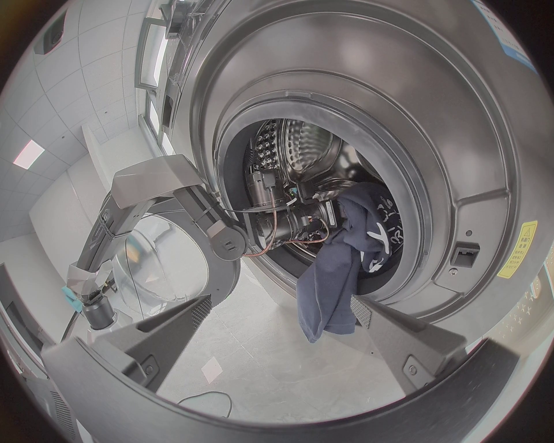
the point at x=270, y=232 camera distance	0.228 metres
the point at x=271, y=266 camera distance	0.335 metres
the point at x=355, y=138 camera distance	0.085 metres
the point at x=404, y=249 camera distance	0.103 metres
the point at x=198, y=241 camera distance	0.323 metres
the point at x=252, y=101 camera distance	0.117 metres
